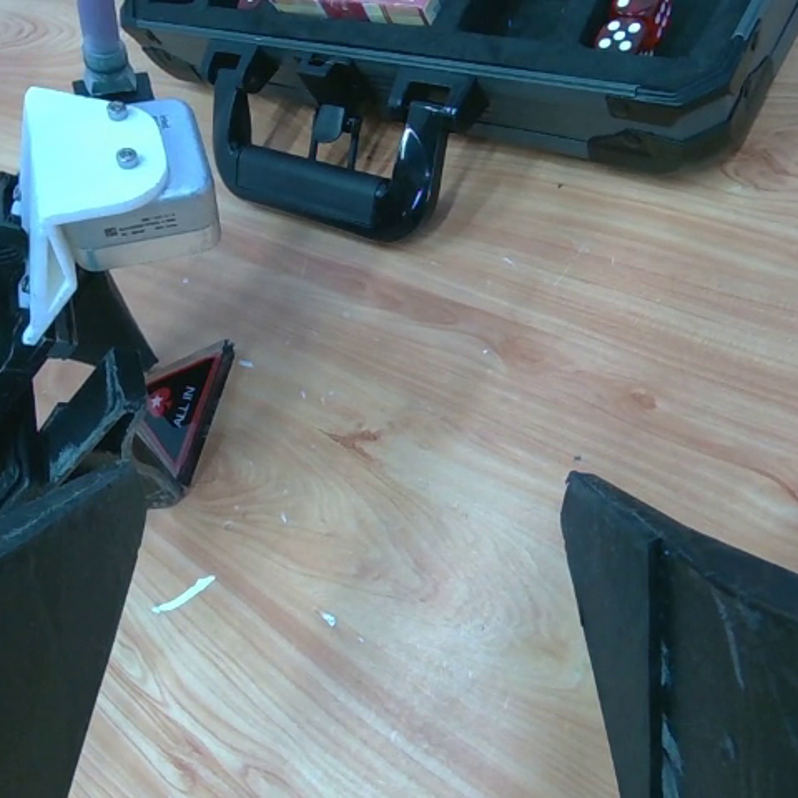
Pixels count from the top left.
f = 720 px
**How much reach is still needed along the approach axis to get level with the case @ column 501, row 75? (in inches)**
Roughly 6.9 inches.

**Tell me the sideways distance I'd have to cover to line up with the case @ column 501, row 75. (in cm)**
5.0 centimetres to the right, roughly.

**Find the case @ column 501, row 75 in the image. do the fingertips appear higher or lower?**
In the image, the fingertips appear lower than the case @ column 501, row 75.

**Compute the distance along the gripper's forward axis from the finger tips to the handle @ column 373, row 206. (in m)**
Approx. 0.173 metres.

